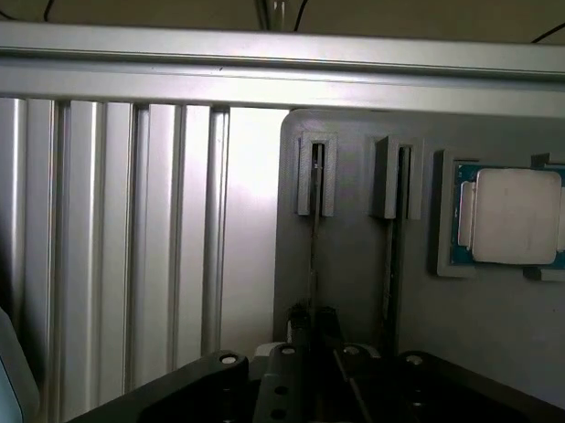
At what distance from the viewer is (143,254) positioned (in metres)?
0.182

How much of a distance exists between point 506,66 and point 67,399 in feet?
0.912

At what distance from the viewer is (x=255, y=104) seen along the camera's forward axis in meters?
0.178

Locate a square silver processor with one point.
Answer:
(512,216)

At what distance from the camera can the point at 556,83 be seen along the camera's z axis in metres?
0.179

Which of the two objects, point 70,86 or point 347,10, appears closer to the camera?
point 70,86

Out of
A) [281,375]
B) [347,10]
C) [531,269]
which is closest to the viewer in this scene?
[281,375]

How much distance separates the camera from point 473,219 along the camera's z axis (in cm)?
15.8

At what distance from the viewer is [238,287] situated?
178 millimetres

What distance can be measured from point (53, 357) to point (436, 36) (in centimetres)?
115.5

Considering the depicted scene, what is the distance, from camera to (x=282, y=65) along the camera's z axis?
17.9 centimetres

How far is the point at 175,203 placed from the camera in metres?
0.180

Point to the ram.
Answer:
(314,256)

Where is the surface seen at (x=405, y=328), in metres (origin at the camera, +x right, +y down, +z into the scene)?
(0.059, 0.056, 0.172)

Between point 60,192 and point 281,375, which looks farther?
point 60,192

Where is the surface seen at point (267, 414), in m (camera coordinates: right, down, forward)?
(-0.003, 0.043, 0.075)

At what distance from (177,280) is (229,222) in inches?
1.57

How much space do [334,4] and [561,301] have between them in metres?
1.055

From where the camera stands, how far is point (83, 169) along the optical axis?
179 millimetres
